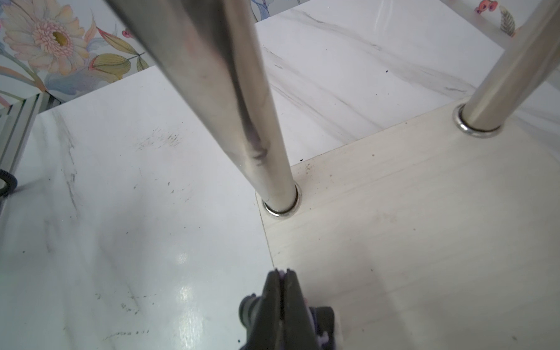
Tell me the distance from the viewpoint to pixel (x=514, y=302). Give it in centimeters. 11.7 centimeters.
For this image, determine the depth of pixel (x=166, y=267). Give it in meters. 0.228 meters.
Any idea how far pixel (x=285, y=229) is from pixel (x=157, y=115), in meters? 0.282 meters.
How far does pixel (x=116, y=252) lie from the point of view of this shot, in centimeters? 24.6 centimeters.
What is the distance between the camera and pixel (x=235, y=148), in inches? 3.2 inches.
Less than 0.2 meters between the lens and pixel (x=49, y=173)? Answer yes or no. No.
